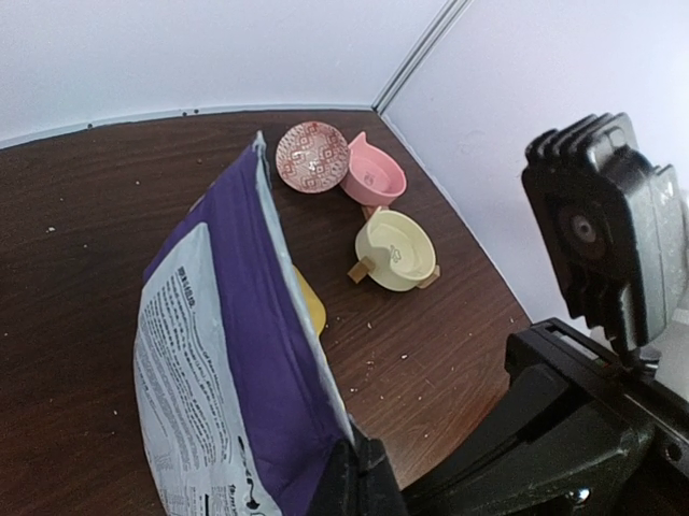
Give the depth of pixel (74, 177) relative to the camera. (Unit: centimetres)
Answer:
Approx. 38.3 centimetres
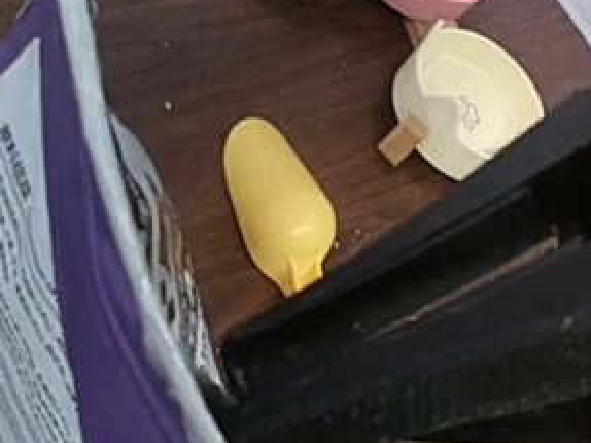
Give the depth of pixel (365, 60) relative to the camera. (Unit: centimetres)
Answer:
Approx. 56.8 centimetres
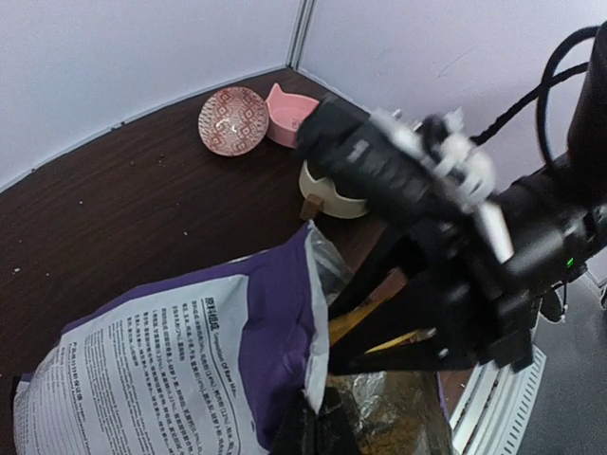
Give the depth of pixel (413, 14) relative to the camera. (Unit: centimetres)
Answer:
Approx. 55.4 centimetres
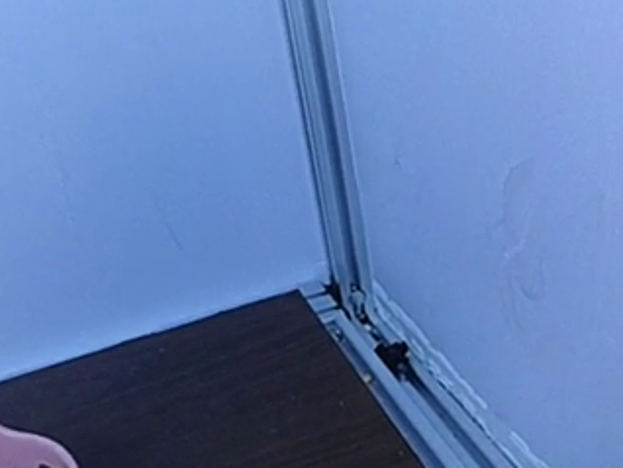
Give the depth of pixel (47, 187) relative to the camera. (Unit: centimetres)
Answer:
Approx. 49.0 centimetres
